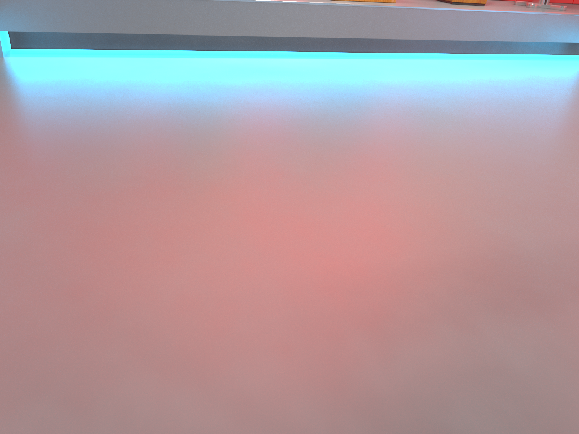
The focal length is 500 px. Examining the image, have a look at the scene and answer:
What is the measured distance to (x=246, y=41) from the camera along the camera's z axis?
2.47 meters

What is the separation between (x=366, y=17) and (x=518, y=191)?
5.09 feet

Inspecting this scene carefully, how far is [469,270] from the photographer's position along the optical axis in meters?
0.83

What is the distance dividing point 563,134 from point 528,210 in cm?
67

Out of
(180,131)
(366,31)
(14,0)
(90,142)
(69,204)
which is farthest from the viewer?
(366,31)

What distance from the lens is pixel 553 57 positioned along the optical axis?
9.66 ft

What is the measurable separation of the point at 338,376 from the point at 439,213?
51cm

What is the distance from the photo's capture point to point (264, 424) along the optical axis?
531mm

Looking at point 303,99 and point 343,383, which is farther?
point 303,99

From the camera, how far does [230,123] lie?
1.44 m

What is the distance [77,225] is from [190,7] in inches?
61.3

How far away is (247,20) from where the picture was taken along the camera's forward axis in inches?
87.9

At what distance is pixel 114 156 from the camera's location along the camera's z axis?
45.7 inches

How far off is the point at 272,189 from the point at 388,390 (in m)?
0.56

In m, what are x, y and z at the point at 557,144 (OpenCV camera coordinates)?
(0.78, -0.21, 1.46)

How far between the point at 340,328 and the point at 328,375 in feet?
0.30

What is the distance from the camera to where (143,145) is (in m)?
1.24

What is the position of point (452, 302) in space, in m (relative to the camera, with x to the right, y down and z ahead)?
(0.24, 0.13, 0.74)

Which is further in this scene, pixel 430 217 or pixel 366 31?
pixel 366 31

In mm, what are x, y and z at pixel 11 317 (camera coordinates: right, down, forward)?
(-362, 131, 653)

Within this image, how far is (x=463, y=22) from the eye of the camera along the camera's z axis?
8.40 ft

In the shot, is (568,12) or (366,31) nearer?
(366,31)

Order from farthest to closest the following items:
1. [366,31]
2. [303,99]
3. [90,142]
[366,31], [303,99], [90,142]
